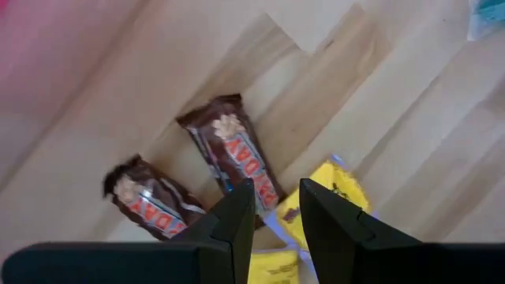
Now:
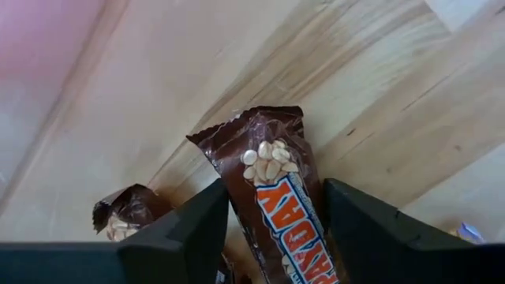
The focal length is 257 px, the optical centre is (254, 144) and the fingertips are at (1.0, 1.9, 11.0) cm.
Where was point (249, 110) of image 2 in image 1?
[213, 98]
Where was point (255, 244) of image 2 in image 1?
[222, 174]
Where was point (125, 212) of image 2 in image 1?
[132, 173]
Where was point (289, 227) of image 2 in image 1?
[245, 161]
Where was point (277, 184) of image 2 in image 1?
[235, 138]
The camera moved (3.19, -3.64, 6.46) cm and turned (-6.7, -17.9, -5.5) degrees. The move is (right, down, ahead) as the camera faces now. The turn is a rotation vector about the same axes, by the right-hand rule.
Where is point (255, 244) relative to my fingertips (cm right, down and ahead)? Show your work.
In image 1: (222, 174)
Lens distortion: small
With the camera's turn undone = (222, 174) rotated by (6.7, 17.9, 5.5) degrees = (302, 144)
Parallax in y = 144 - 244 = -100 px
Pixels from centre = 144 - 144 = 0 px
Depth = (focal length × move down - pixels from centre × move ahead) / parallax = (257 × (-3.64) - 0 × 6.46) / (-100) = (-935.48 - 0) / (-100) = -935.48 / (-100) = 9.4 cm
Right of the camera = (x - centre x) × depth / focal length = (255 - 254) × 9.4 / 257 = 0.0 cm
Down from the camera = (y - centre y) × depth / focal length = (244 - 144) × 9.4 / 257 = 3.7 cm
Offset = (right, down, depth) - fingertips = (0.0, 3.7, 9.4) - (1.0, 1.9, 11.0) = (-1.0, 1.8, -1.6) cm
Between the fingers? maybe
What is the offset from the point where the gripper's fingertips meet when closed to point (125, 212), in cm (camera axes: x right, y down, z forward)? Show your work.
In image 1: (132, 173)
Lens distortion: small
With the camera's turn undone = (132, 173) rotated by (6.7, 17.9, 5.5) degrees = (220, 134)
Parallax in x = 220 - 125 = 95 px
Pixels from centre = 220 - 254 = -34 px
Depth = (focal length × move right - pixels from centre × move ahead) / parallax = (257 × 3.19 - (-34) × 6.46) / 95 = (819.83 - (-219.64)) / 95 = 1039.47 / 95 = 10.9 cm
Right of the camera = (x - centre x) × depth / focal length = (125 - 254) × 10.9 / 257 = -5.5 cm
Down from the camera = (y - centre y) × depth / focal length = (212 - 144) × 10.9 / 257 = 2.9 cm
Offset = (right, down, depth) - fingertips = (-5.5, 2.9, 10.9) - (1.0, 1.9, 11.0) = (-6.5, 1.0, -0.1) cm
Between the fingers? no
